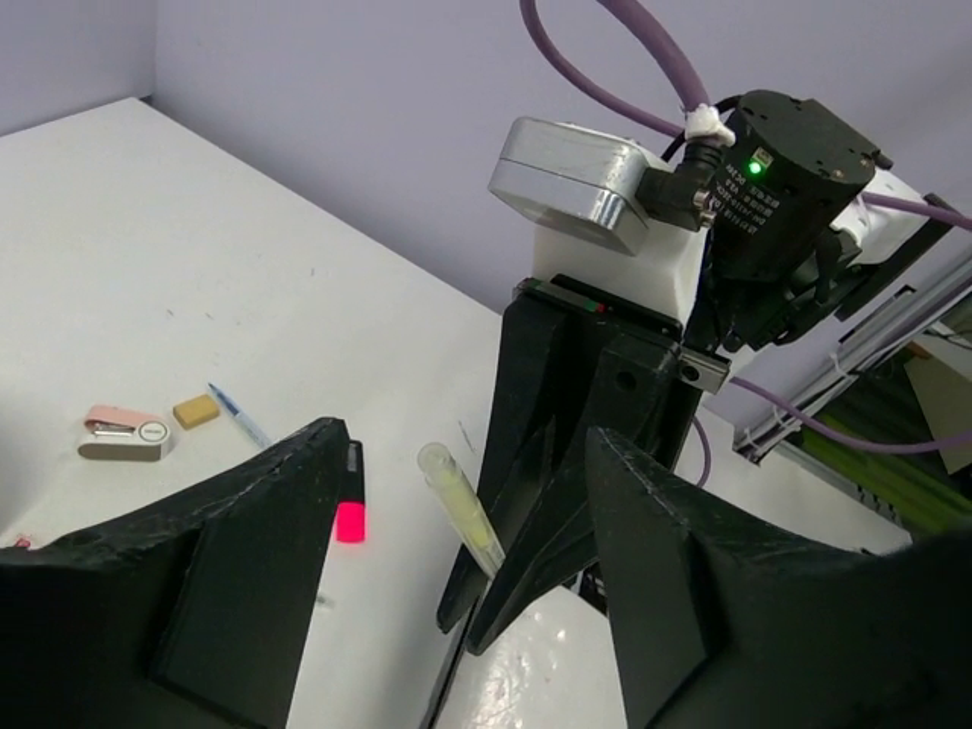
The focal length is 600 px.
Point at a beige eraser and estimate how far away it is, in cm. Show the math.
Location: (198, 410)
Edges: (177, 419), (216, 403)
Size in the image = sqrt((216 - 177)^2 + (419 - 403)^2) = 42 px
Physical size ≈ 3.5 cm
Distance = focal length * physical size / size in the image = 600 * 3.5 / 42 = 50.0 cm
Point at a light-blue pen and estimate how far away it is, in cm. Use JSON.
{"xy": [245, 421], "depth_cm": 55.9}
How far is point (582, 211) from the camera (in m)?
0.16
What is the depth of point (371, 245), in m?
0.82
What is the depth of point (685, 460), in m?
0.79
